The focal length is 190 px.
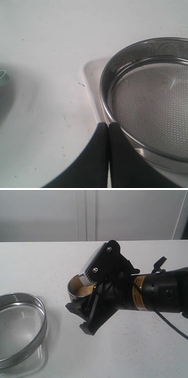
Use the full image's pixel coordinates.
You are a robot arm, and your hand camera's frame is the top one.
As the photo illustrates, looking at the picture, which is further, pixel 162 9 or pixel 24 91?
pixel 162 9

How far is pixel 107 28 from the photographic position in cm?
45.0

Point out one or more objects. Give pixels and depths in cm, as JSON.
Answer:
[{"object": "flat white tray", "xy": [90, 74], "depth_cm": 34.1}]

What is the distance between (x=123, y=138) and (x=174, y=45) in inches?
10.42

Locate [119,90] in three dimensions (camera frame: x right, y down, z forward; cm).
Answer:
(4.1, -0.5, 30.9)

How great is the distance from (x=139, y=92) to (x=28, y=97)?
0.580 feet

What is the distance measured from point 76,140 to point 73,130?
0.054 feet

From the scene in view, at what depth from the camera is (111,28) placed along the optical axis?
451mm

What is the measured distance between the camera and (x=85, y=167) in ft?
0.240

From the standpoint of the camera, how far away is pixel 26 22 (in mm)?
478

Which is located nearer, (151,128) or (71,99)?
(151,128)

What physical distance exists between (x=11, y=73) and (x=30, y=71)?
0.105ft

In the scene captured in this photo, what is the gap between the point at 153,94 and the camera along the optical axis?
0.300 metres

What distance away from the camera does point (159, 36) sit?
42.1 cm

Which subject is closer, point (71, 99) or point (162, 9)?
point (71, 99)

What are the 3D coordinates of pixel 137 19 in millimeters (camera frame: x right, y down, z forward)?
(109, -190, 479)

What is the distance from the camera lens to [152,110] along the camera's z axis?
27.9 centimetres

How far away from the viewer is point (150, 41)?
305 millimetres
